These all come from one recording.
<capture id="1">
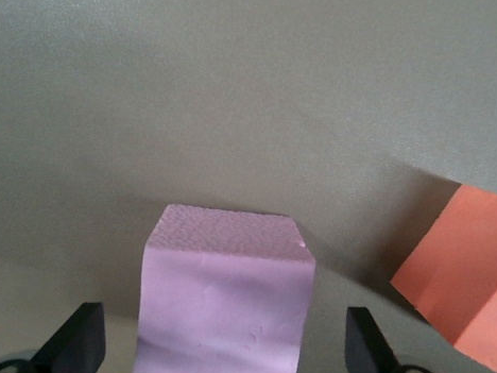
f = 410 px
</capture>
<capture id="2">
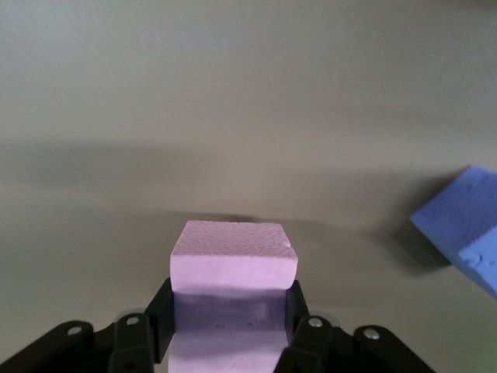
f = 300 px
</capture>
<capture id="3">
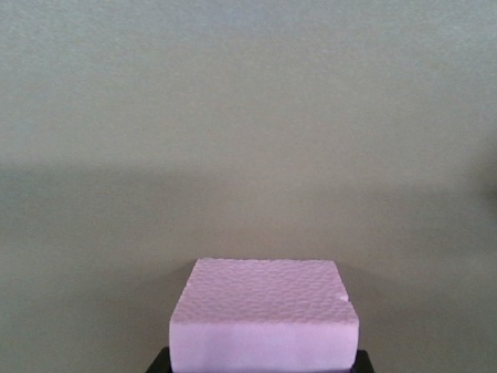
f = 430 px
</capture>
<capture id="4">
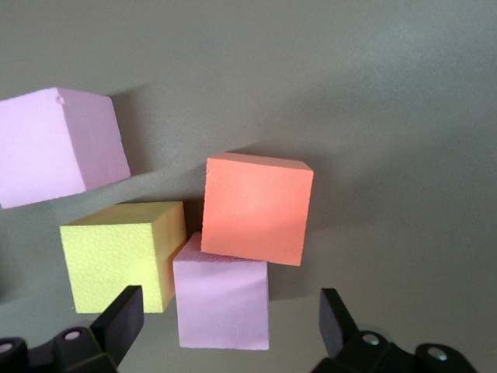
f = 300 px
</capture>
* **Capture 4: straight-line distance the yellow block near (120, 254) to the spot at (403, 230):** 8.2 in
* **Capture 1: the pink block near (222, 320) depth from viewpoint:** 5.6 in
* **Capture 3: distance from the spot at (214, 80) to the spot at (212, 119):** 0.6 in
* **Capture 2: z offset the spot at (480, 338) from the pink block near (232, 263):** 5.1 in
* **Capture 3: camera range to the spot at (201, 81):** 6.7 in
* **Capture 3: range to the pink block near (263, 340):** 5.2 in
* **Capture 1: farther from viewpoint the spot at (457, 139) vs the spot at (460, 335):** The spot at (457, 139)
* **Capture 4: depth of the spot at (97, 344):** 3.9 in
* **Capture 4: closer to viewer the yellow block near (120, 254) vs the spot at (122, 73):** The yellow block near (120, 254)
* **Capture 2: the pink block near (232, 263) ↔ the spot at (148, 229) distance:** 4.7 in
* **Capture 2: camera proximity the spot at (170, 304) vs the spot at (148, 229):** The spot at (170, 304)
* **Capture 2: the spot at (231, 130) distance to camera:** 8.4 in
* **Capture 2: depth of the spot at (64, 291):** 9.8 in
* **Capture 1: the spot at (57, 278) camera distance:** 7.9 in
